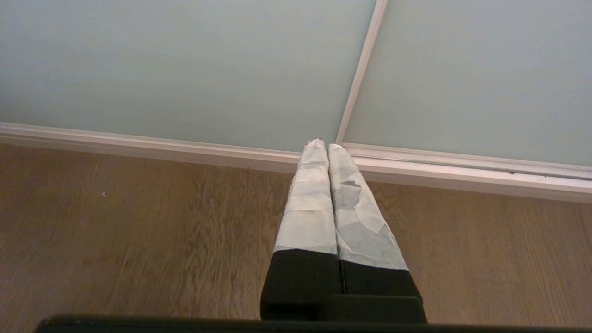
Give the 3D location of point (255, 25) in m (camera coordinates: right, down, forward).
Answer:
(-0.057, -0.193, 0.404)

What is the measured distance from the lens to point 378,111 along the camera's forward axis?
0.579m

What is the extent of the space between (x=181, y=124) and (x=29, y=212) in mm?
426

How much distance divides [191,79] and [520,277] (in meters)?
0.825

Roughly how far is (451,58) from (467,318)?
538 millimetres

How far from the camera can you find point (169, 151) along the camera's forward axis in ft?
2.399

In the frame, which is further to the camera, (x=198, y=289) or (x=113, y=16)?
(x=198, y=289)

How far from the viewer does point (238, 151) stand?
71.1 cm

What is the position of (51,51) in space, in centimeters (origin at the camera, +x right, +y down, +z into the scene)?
(-40.1, -18.9, 48.1)

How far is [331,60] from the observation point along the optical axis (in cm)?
45.1

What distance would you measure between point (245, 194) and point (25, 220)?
1.658 ft

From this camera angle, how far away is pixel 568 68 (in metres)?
0.441

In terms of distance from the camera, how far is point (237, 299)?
24.83 inches

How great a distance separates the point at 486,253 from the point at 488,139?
282mm

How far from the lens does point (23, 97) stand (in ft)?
1.984

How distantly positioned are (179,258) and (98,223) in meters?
0.214

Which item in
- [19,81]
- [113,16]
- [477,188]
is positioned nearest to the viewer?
[113,16]

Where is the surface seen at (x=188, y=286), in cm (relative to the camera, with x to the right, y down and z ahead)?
(-23.3, 25.7, 63.7)

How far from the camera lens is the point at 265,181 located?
0.750 meters

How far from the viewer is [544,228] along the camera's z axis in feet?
2.415

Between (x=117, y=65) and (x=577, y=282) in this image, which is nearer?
(x=117, y=65)

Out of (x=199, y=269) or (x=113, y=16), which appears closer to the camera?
(x=113, y=16)

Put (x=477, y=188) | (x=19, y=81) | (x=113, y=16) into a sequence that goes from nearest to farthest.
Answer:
1. (x=113, y=16)
2. (x=19, y=81)
3. (x=477, y=188)
